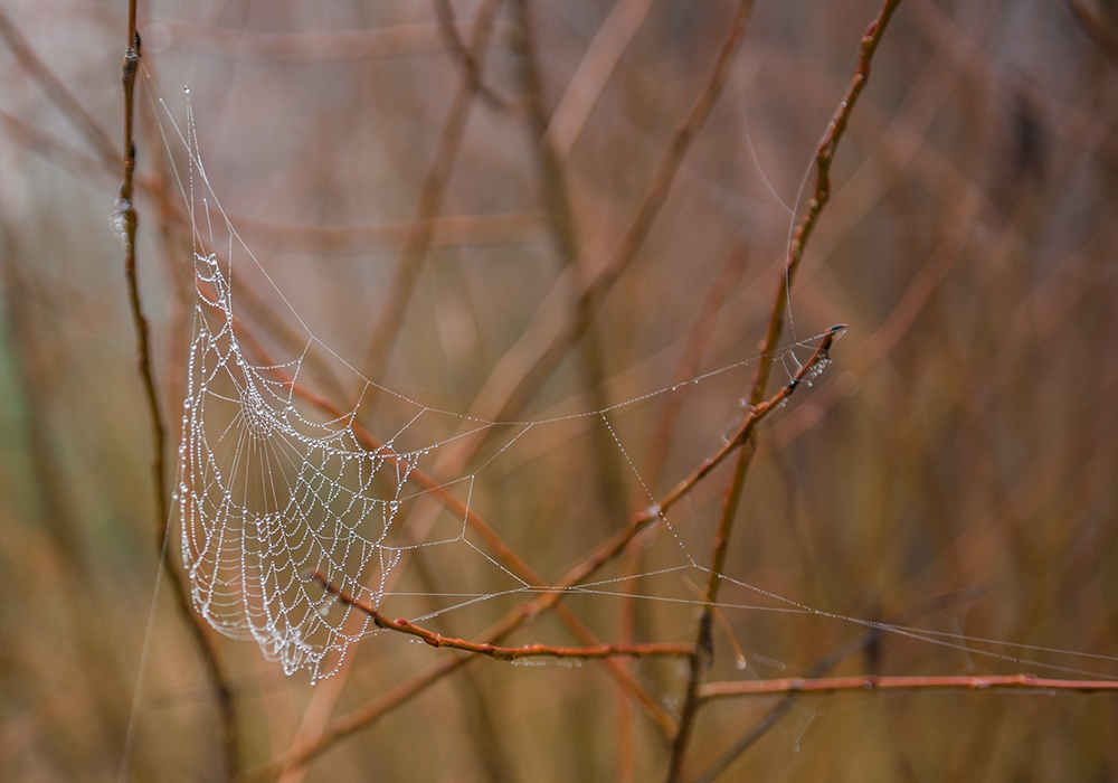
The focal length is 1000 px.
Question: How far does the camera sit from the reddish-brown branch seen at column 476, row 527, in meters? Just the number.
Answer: 0.38

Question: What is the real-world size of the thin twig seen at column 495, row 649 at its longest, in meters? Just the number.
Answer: 0.12

